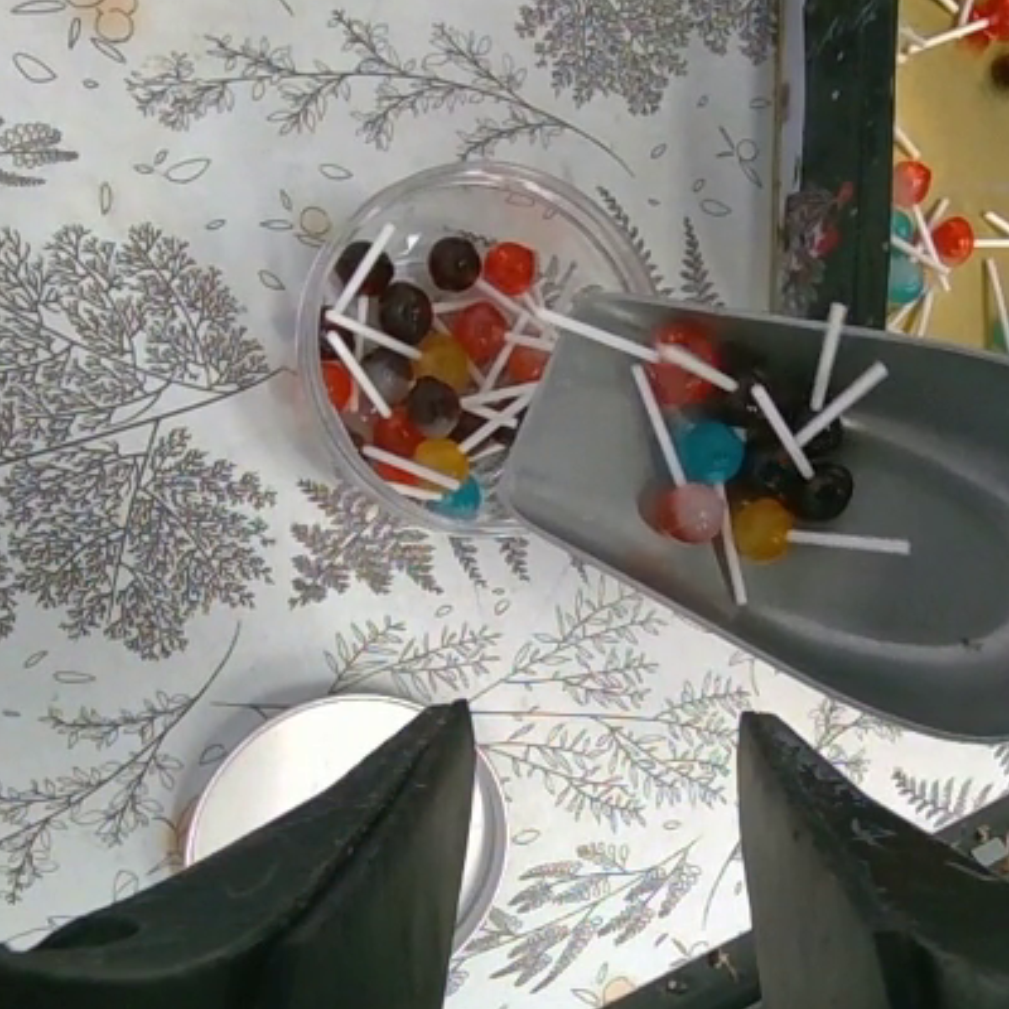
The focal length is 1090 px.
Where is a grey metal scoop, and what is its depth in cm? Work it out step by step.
Pixel: (985, 634)
Edge pixels: (782, 668), (920, 340)
Size in pixels = √((920 − 782)² + (668 − 340)²) = 356 px
True size ≈ 7.7 cm
Distance = focal length × true size / size in pixels = 1090 × 7.7 / 356 = 23.6 cm
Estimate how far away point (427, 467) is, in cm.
27.3
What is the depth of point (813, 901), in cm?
8.6
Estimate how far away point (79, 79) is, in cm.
25.7
